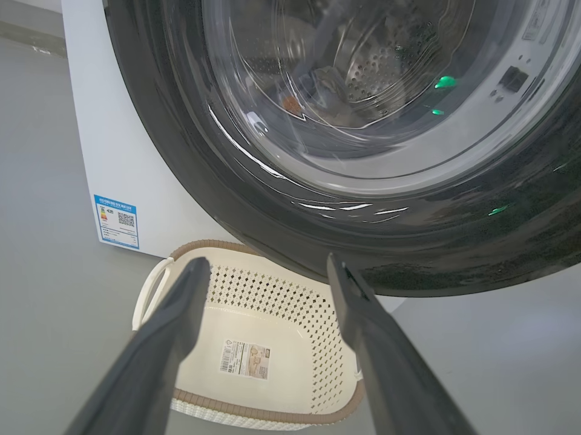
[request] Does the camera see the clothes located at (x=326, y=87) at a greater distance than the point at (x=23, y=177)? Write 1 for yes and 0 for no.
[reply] 0
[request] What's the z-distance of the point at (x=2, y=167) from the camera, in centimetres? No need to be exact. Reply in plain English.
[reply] Relative to the camera, the point at (x=2, y=167) sits at a depth of 52 centimetres.
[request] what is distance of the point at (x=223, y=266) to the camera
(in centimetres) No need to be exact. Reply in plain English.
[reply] The point at (x=223, y=266) is at a depth of 45 centimetres.
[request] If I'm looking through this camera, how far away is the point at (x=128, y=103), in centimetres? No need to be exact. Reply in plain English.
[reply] In this image, the depth of the point at (x=128, y=103) is roughly 31 centimetres.
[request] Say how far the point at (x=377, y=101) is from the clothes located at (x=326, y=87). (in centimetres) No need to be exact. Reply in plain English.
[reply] Straight-line distance, the point at (x=377, y=101) to the clothes located at (x=326, y=87): 6 centimetres.
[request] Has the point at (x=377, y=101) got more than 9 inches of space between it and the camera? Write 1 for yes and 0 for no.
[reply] 1
